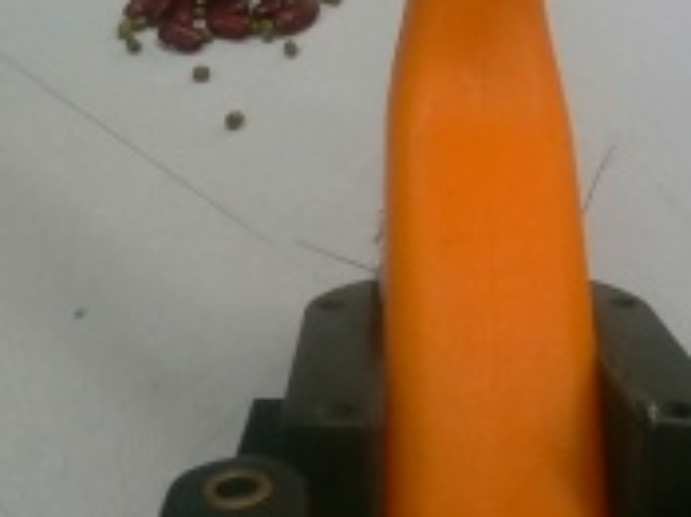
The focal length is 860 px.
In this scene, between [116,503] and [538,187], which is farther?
[116,503]

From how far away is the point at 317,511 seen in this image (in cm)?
7.7

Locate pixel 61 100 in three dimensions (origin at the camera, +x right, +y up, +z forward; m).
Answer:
(-0.085, 0.047, 0.266)

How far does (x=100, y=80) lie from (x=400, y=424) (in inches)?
8.43

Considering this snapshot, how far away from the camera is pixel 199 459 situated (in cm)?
19.9

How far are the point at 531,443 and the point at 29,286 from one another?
0.176m

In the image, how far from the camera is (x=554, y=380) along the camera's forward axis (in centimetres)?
8.6

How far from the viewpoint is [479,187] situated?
0.100 meters

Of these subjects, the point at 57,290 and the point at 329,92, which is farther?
the point at 329,92

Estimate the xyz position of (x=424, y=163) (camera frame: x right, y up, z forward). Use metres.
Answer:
(0.010, 0.011, 0.104)

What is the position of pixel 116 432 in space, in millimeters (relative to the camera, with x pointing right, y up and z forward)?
(-53, -41, 203)

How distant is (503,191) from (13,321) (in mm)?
160

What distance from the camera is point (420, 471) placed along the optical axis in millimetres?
82

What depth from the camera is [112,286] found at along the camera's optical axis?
227 millimetres

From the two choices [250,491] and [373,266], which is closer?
[250,491]

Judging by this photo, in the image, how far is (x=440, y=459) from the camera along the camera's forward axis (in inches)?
3.24

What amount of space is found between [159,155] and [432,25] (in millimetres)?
150

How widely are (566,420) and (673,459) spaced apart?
1.3cm

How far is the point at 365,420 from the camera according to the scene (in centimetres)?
7.7

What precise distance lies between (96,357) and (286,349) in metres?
0.047

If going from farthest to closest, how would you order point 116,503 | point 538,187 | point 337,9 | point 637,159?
1. point 337,9
2. point 637,159
3. point 116,503
4. point 538,187

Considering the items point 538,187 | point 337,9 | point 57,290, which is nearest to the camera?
point 538,187

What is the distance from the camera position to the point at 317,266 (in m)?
0.230
